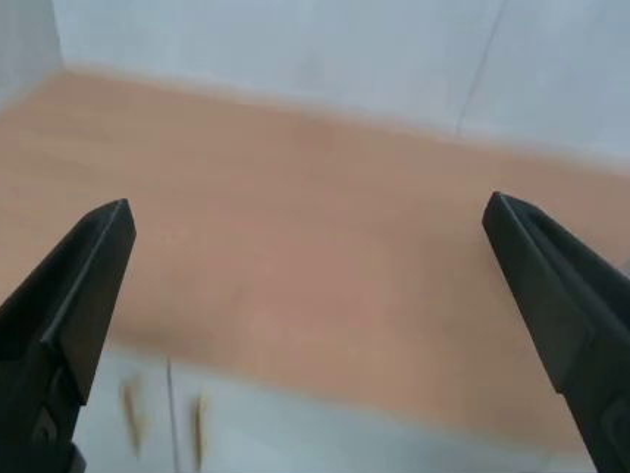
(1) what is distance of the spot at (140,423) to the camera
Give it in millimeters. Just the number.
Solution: 586
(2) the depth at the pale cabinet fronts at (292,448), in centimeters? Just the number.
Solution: 55.8
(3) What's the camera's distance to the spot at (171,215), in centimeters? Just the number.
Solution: 57.6
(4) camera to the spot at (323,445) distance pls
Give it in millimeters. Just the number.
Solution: 539
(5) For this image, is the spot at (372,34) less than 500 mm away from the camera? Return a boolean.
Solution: False
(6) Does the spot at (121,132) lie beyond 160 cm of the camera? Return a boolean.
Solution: False
